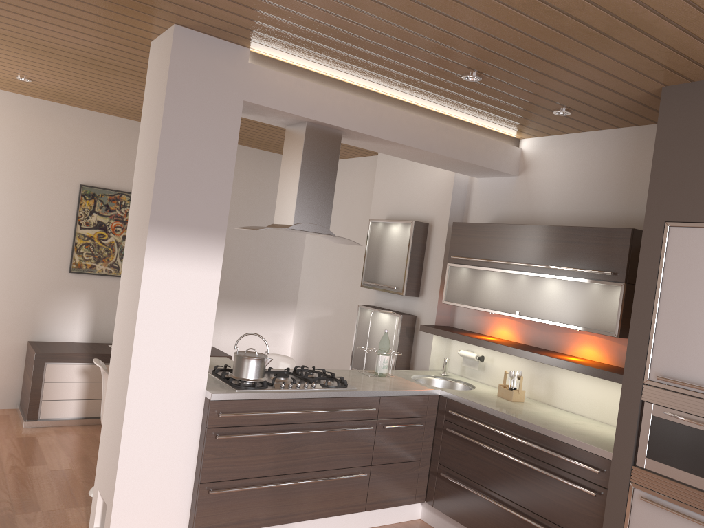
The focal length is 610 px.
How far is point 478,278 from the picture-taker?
165 inches

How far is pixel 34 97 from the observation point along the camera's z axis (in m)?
5.22

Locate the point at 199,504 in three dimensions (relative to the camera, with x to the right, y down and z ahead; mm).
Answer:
(-787, 1237, 3137)

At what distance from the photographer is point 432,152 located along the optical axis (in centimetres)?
393

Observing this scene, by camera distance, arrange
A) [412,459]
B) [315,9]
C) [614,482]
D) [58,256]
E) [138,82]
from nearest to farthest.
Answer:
[315,9] < [614,482] < [412,459] < [138,82] < [58,256]

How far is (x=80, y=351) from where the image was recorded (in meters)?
5.16

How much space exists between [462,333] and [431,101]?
164 centimetres

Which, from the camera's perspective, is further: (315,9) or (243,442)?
(243,442)

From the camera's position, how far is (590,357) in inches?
148

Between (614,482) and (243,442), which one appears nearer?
(614,482)

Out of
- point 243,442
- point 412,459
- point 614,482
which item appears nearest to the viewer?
point 614,482

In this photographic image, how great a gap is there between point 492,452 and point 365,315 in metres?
1.89

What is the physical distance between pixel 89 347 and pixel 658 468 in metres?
4.55

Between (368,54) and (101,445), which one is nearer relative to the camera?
(368,54)

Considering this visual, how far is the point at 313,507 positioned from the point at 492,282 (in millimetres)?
1817

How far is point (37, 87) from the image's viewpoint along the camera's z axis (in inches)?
189

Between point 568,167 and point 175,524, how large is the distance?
10.5 ft

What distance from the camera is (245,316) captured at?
21.3 feet

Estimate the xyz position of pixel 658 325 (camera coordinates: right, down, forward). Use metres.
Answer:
(1.43, 0.29, 2.84)

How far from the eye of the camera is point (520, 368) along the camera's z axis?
165 inches

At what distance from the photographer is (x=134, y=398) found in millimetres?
2986

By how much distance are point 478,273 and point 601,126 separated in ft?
3.98

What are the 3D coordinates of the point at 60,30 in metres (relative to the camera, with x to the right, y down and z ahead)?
(-1.57, -1.26, 3.29)
